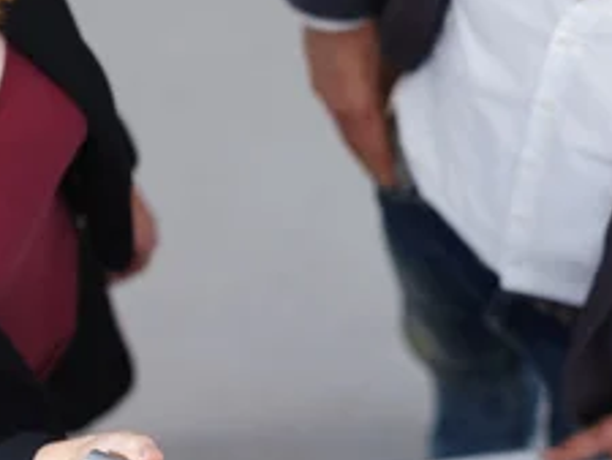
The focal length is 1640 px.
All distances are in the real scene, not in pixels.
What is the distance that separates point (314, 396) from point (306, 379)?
21 millimetres

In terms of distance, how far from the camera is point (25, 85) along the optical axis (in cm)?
107

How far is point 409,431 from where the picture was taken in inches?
74.0

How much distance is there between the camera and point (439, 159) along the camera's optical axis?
1.28 meters

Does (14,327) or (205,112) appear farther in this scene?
(205,112)

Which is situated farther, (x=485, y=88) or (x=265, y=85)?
(x=265, y=85)

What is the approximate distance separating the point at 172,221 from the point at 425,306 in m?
0.53

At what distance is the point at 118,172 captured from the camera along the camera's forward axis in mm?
1185

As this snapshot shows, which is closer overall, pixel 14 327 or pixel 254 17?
pixel 14 327

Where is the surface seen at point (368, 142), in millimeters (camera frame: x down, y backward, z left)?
(-74, -1391, -53)

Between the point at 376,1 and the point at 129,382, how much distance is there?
1.32 feet

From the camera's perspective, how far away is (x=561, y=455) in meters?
1.32

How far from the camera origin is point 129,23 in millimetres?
1995

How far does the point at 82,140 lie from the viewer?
1.13 metres

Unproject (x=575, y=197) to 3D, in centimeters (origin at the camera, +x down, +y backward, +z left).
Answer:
(-2, -115, -19)

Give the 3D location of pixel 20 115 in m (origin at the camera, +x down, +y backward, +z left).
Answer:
(-0.07, -1.07, 0.19)

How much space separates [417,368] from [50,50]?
3.00 feet

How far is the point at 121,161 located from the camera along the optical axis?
1177mm

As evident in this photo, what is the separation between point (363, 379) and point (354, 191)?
0.22m

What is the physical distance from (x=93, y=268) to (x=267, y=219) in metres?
0.66

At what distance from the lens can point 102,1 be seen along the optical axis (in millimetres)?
1998
